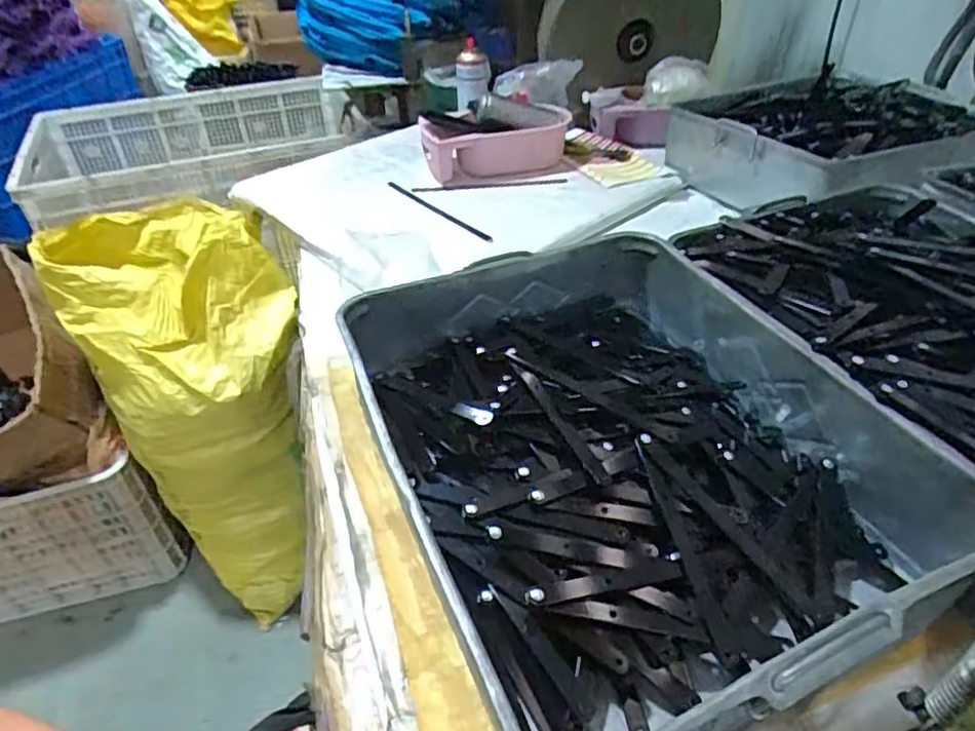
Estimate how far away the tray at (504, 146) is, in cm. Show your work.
Endpoints: (420, 143), (567, 130)
True span ≈ 28.7 cm
Span in the image = √((567 - 420)² + (143 - 130)²) = 148 px
Focal length ≈ 640 px
Depth = focal length × true span / span in the image = 640 × 28.7 / 148 = 124.1 cm
